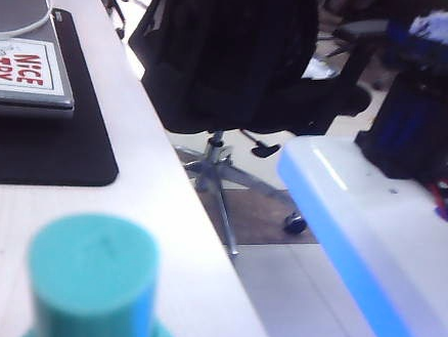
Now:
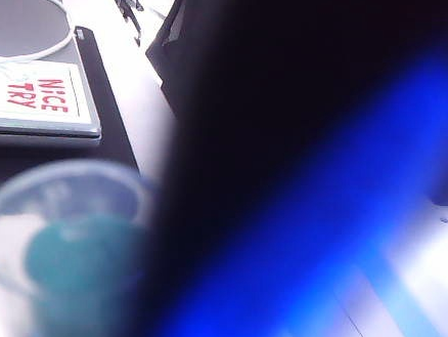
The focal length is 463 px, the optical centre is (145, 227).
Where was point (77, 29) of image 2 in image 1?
[55, 11]
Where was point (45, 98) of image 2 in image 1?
[21, 72]
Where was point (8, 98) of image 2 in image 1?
out of view
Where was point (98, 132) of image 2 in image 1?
[71, 104]
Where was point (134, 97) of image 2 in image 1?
[109, 76]
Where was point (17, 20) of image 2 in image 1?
out of view
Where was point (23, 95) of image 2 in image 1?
out of view
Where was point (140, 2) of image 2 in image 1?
out of view
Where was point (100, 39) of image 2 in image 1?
[78, 21]
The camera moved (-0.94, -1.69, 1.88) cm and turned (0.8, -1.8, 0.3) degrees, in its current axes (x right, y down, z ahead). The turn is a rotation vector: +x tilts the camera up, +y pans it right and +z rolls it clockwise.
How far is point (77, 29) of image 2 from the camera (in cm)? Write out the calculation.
Same point in image 1: (55, 11)
Lens distortion: small
Corrected for the turn = (55, 11) rotated by (-0.8, 1.8, -0.3) degrees = (69, 20)
Shift in y = 20 - 29 = -9 px, too small to triangulate
Depth by eye ≈ 45.1 cm
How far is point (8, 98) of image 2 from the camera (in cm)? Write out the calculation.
Same point in image 1: out of view, so can't triangulate
Depth by eye ≈ 27.7 cm
